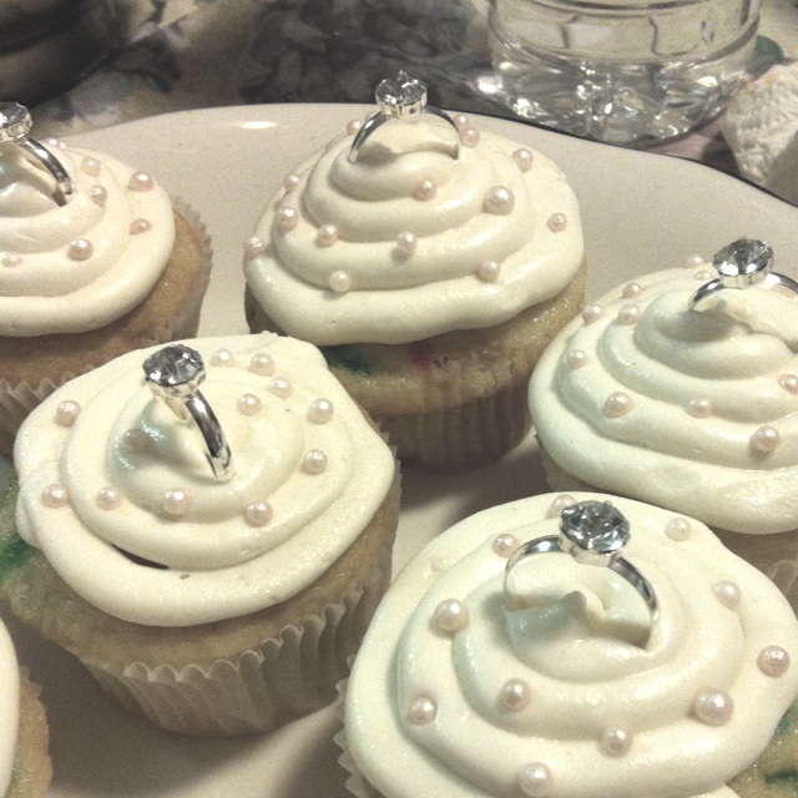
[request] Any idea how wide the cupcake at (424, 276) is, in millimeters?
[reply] 72 millimeters
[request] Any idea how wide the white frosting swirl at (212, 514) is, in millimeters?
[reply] 68 millimeters
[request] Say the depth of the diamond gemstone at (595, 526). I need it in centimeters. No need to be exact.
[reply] Depth: 22 centimeters.
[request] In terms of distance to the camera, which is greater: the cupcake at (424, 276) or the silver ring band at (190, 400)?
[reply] The more distant is the cupcake.
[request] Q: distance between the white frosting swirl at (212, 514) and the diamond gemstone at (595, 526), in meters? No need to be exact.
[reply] Roughly 0.07 meters.
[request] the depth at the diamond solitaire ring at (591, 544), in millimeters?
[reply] 218 millimeters or so.
